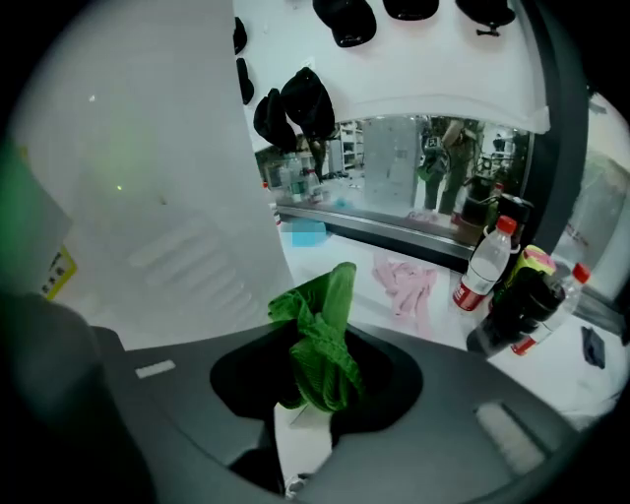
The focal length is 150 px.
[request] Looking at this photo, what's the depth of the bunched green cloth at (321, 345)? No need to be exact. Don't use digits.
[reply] Eight centimetres
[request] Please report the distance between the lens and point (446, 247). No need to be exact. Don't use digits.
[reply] Thirty-five centimetres
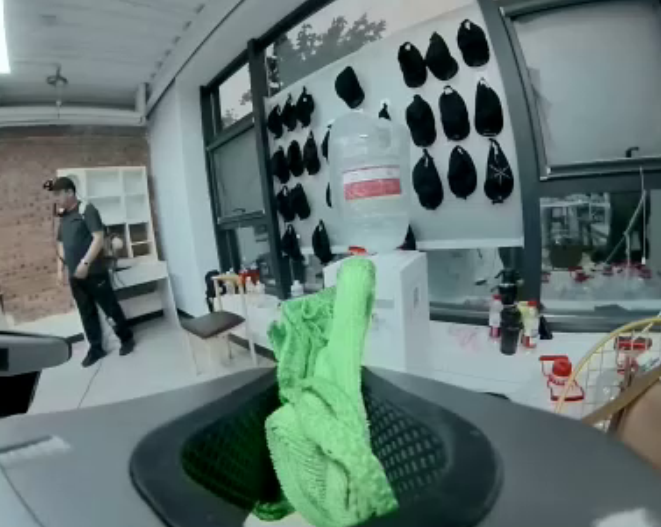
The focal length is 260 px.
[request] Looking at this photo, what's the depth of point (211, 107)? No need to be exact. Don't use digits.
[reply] Two hundred forty-eight centimetres
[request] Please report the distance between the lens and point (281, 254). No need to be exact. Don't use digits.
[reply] Two hundred nine centimetres
